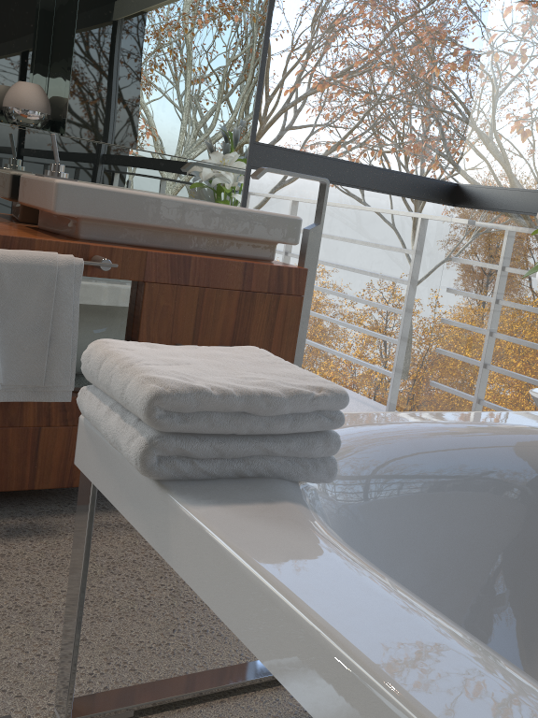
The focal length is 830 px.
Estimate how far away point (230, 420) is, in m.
1.161
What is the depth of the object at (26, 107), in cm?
247.4
